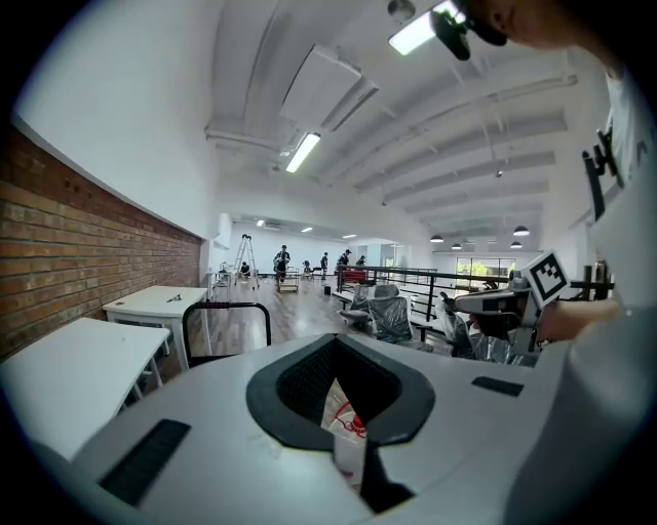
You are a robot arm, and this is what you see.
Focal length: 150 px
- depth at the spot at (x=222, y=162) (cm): 263
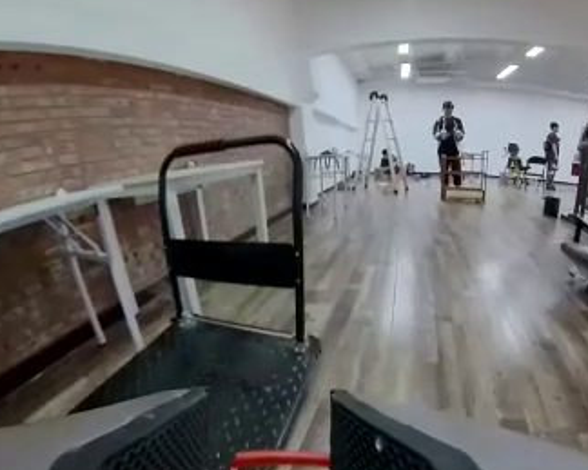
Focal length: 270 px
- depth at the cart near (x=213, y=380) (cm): 71
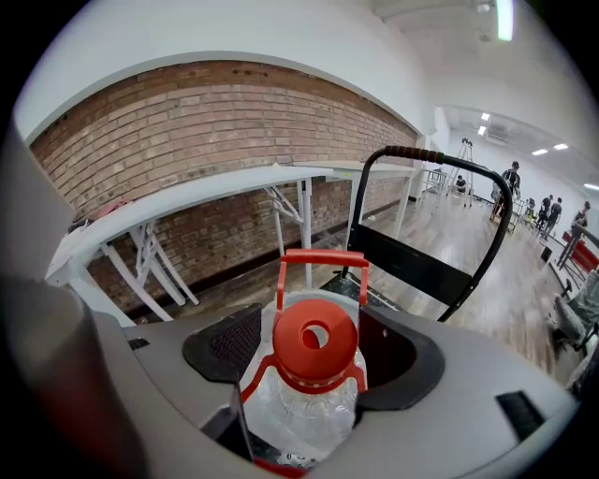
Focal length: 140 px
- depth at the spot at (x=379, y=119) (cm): 125
